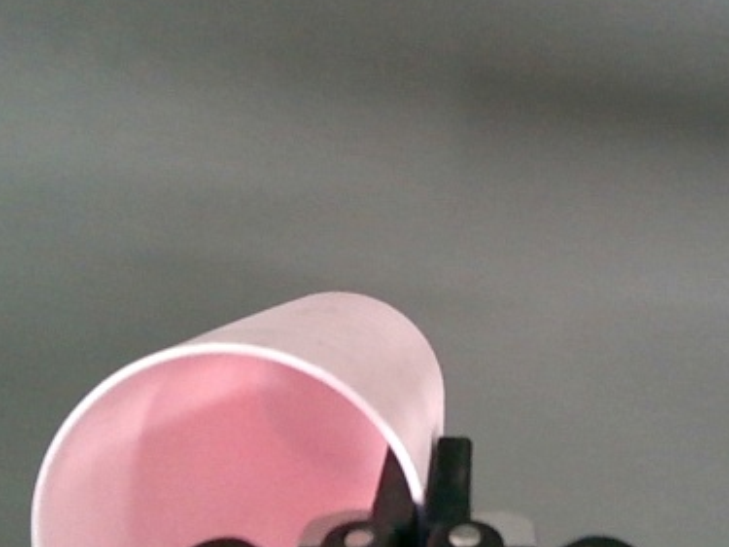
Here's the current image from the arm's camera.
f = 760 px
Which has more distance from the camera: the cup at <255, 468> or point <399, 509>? cup at <255, 468>
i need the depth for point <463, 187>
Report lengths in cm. 40.6
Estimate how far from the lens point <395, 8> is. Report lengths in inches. 15.4
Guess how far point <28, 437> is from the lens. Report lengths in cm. 46.9
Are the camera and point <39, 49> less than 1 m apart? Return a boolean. True
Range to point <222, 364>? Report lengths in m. 0.207
